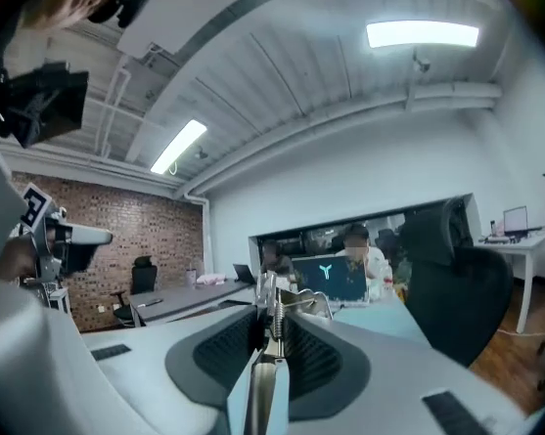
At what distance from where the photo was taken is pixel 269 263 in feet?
5.149

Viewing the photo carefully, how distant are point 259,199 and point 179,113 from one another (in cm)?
167.4

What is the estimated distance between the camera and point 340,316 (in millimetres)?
488

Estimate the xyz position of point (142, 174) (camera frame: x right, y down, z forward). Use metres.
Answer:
(-1.954, -0.685, 1.770)

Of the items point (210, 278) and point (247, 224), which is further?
point (247, 224)

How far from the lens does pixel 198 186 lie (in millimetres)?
2538

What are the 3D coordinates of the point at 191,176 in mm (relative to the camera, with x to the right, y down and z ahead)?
(-1633, -850, 2731)

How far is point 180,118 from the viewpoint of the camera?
1.531 meters

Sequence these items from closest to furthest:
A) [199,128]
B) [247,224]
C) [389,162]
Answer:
[199,128] < [389,162] < [247,224]

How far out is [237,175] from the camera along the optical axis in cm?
273.9

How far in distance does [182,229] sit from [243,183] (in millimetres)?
1464

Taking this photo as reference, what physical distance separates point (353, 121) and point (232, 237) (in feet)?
8.100

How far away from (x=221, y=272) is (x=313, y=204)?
2.017 metres

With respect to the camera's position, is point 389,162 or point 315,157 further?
point 315,157

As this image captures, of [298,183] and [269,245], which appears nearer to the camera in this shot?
[269,245]

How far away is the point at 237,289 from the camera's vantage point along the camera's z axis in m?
1.174

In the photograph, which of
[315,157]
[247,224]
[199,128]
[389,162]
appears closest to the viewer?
[199,128]

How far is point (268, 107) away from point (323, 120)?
0.768m

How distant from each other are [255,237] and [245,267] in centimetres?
122.3

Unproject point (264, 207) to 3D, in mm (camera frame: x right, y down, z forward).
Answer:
(-125, -157, 2348)

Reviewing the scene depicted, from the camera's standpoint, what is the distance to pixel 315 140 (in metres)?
2.036

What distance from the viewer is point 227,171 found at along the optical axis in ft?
7.312

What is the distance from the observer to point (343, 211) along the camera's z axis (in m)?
1.765
